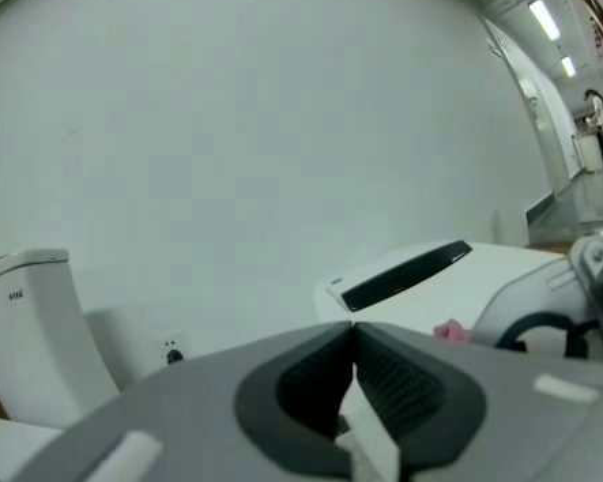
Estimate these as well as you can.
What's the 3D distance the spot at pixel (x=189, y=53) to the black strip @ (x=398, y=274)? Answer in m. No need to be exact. 0.82
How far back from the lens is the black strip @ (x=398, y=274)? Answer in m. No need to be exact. 0.32
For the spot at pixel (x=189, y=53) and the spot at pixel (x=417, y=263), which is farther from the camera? spot at pixel (x=189, y=53)
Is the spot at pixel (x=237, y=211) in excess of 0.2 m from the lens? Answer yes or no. Yes.
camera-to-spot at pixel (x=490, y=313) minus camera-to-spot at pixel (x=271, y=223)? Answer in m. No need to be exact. -0.42
